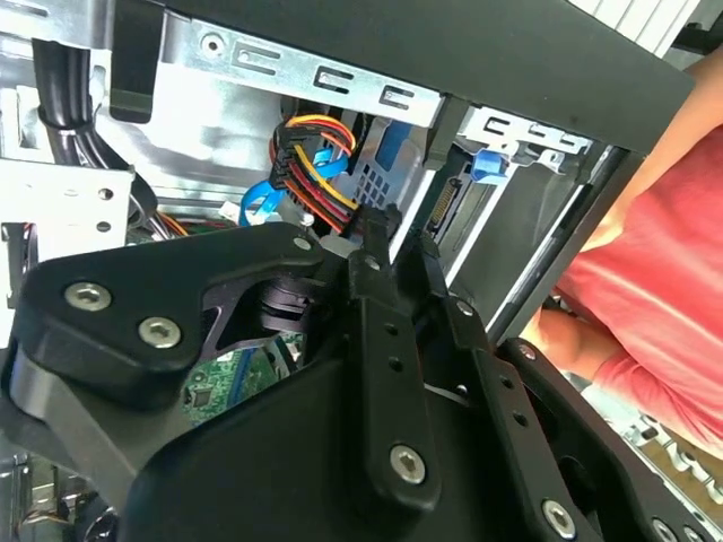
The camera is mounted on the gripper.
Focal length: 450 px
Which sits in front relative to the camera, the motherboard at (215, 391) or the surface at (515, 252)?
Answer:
the surface at (515, 252)
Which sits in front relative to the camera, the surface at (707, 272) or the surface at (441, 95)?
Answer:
the surface at (441, 95)
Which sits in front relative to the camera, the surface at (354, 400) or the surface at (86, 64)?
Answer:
the surface at (354, 400)
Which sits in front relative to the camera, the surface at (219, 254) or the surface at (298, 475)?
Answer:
the surface at (298, 475)
